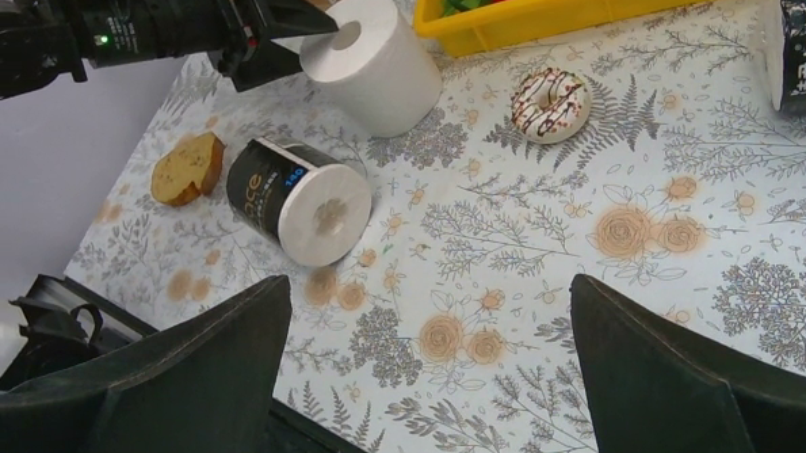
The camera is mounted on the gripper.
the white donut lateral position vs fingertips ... right: 102 millimeters
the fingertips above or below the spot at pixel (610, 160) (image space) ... below
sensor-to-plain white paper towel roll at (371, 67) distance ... 484 millimeters
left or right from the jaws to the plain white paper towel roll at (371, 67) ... left
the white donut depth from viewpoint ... 459 millimeters
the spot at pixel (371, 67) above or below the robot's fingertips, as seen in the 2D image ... above
